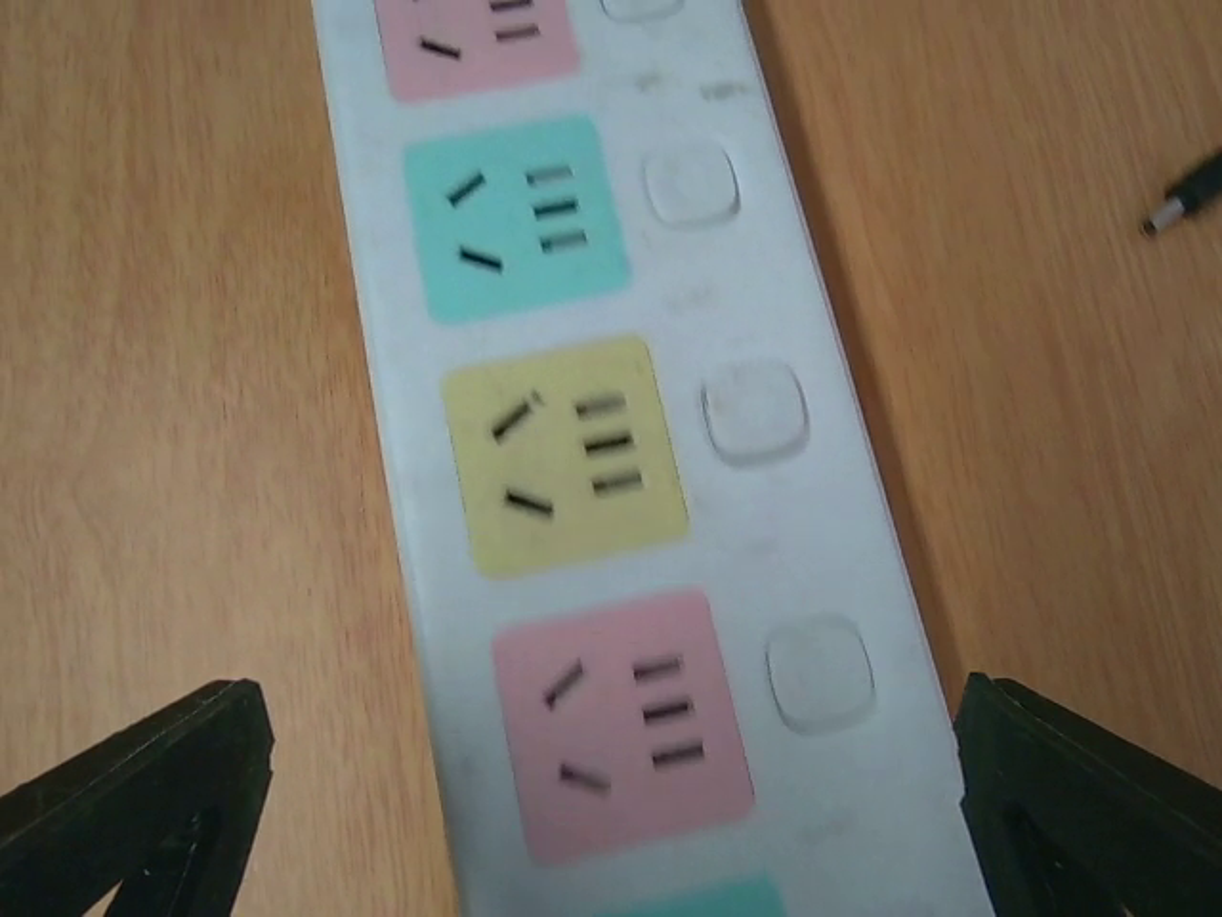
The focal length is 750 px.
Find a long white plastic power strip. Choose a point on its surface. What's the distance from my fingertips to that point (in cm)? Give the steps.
Where the fingertips would meet: pixel (610, 719), depth ≈ 9.5 cm
Long white plastic power strip: pixel (690, 721), depth ≈ 11.1 cm
Ahead = object depth − fingertip depth = 11.1 − 9.5 = 1.6 cm
Right of the fingertips ≈ 1.2 cm
Down from the fingertips ≈ 0.6 cm
Straight-line distance = √(ahead² + right² + down²) = √(1.6² + 1.2² + 0.6²) = 2.1 cm
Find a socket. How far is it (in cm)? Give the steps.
Location: (617, 705)
Edges: (592, 609), (646, 842)
Size in the image = √((646 − 592)² + (842 − 609)²) = 239 px
True size ≈ 3.4 cm
Distance from the camera = focal length × true size ÷ size in the image = 750 × 3.4 ÷ 239 = 10.7 cm
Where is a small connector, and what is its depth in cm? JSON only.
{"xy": [1198, 190], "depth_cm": 15.5}
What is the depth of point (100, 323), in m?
0.15
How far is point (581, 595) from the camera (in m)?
0.11
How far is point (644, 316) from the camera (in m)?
0.12
